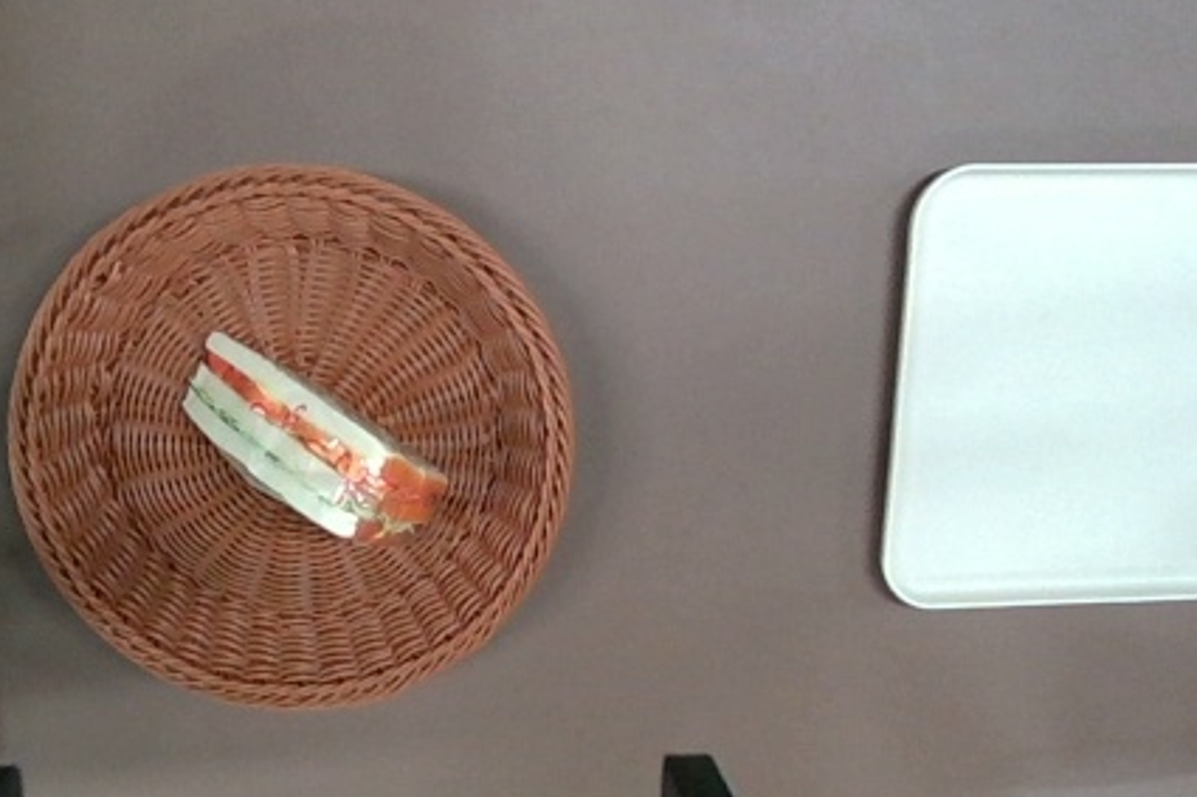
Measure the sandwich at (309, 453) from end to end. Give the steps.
True size ≈ 14.5 cm
Edge pixels: (195, 376), (417, 526)
Size in the image = √((417 - 195)² + (526 - 376)²) = 268 px
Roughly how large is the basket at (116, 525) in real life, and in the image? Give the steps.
True size ≈ 29.2 cm
Edge pixels: (9, 437), (573, 437)
Size in the image = 573 - 9 = 564 px
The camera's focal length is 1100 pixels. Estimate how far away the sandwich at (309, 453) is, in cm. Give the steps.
Distance = focal length × true size / size in the image = 1100 × 14.5 / 268 = 59.5 cm
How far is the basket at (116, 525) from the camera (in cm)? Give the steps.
Distance = focal length × true size / size in the image = 1100 × 29.2 / 564 = 57.0 cm
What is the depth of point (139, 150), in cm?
58.6
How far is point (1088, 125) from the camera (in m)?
0.614
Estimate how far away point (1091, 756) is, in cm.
70.5
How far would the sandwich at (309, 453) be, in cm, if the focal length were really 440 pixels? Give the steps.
Distance = focal length × true size / size in the image = 440 × 14.5 / 268 = 23.8 cm
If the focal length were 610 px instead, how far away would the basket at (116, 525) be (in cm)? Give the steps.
Distance = focal length × true size / size in the image = 610 × 29.2 / 564 = 31.6 cm
